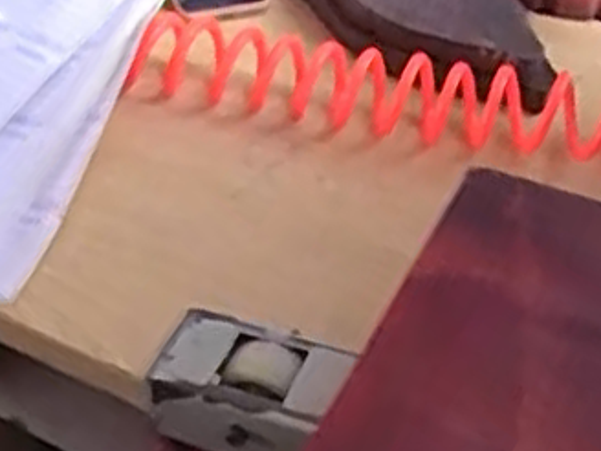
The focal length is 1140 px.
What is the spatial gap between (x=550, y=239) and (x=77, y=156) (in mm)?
311

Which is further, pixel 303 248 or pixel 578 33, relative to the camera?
pixel 578 33

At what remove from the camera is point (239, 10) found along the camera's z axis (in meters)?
0.886

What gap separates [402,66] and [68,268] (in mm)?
279

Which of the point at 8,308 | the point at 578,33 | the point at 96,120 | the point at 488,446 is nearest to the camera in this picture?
the point at 488,446

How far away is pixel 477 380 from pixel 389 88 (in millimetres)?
338

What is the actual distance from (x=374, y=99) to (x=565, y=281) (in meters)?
0.277

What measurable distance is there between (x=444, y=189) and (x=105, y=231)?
231 millimetres

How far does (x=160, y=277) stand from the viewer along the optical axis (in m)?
0.700

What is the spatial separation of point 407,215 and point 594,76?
0.730ft

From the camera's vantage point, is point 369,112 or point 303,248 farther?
point 369,112

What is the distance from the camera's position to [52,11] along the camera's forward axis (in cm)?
79.9

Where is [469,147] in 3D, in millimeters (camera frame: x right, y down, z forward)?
(118, -54, 791)

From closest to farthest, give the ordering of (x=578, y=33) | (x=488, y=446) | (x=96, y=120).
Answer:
(x=488, y=446) < (x=96, y=120) < (x=578, y=33)

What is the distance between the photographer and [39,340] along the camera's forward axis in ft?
2.190

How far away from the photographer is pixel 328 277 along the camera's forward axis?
0.714 m

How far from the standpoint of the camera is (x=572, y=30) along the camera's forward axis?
0.904 m

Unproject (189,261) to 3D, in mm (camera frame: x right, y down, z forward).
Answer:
(-67, 22, 710)

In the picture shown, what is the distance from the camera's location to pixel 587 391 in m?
0.517

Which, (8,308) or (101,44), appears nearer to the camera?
(8,308)

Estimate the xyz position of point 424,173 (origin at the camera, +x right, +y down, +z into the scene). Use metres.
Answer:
(0.087, -0.037, 0.800)

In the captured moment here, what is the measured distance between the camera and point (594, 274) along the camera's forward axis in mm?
569

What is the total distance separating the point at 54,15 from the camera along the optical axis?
79.7 cm
